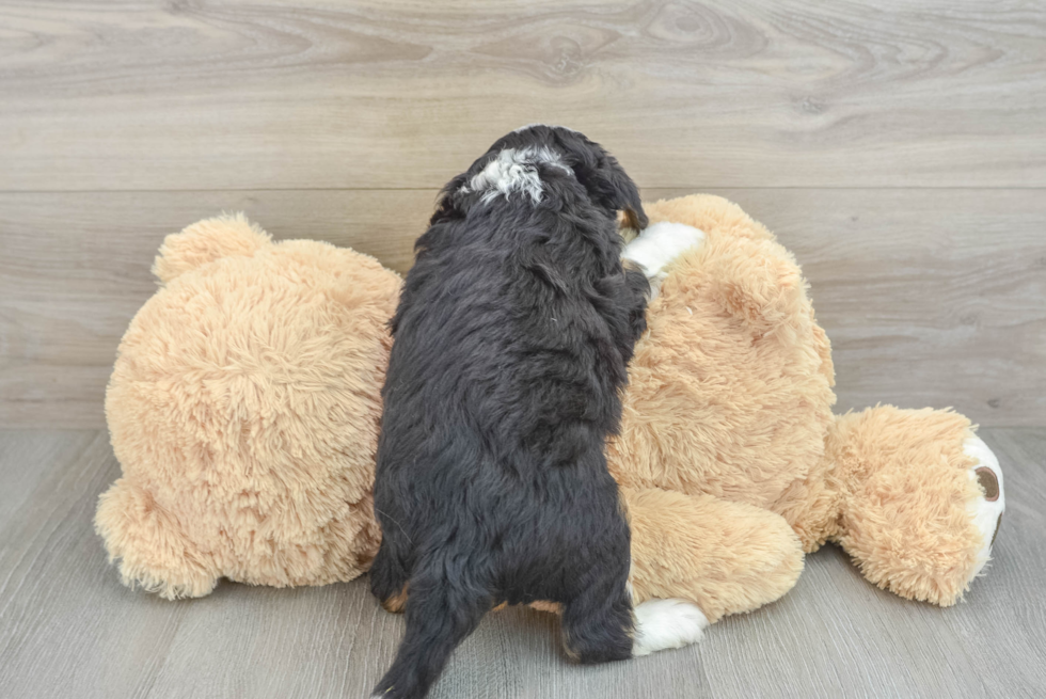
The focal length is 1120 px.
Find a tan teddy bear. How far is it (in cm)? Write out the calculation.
Location: (679, 459)
Endpoints: (109, 401), (993, 459)
Size in pixels = √((993 − 109)² + (459 − 401)²) = 886 px
Real size ≈ 62.0 cm
Distance = focal length × real size / size in pixels = 1120 × 62.0 / 886 = 78.4 cm
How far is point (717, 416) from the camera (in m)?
0.780
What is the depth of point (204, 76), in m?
0.890
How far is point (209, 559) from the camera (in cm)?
79.1
